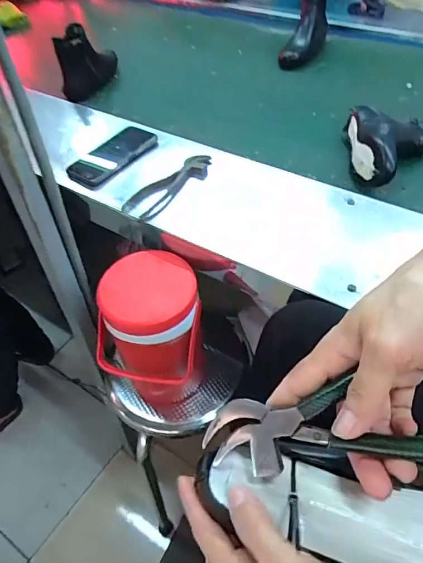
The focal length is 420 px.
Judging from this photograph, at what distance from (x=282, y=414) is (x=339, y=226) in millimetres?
514

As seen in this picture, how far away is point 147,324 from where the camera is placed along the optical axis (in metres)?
0.57

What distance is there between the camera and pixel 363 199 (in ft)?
2.18

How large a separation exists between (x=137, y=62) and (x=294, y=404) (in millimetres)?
1103

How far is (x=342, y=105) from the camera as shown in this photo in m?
0.91

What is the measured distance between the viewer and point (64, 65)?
3.084 ft

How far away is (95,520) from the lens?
105.9 cm

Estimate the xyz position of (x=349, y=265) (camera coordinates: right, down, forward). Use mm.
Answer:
(253, -29, 773)

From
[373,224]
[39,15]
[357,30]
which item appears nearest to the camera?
[373,224]

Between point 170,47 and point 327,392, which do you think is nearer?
point 327,392

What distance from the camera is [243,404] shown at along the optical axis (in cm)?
27.7

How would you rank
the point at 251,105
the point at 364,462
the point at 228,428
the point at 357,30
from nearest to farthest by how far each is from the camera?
the point at 364,462 < the point at 228,428 < the point at 251,105 < the point at 357,30

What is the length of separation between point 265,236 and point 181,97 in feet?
1.55

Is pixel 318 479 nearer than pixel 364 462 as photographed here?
No

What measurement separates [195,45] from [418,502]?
4.237ft

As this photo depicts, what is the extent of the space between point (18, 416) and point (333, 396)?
1256 mm

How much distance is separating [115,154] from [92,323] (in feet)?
1.01

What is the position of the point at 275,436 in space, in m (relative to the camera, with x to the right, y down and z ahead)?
(0.040, 0.097, 0.264)

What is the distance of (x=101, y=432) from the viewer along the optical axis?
1208 millimetres

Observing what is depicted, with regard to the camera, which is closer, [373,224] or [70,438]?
[373,224]

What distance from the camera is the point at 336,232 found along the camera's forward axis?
28.59 inches

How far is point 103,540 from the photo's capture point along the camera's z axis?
3.392 feet

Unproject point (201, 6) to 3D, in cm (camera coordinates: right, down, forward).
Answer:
(-3.3, -92.2, 140.9)
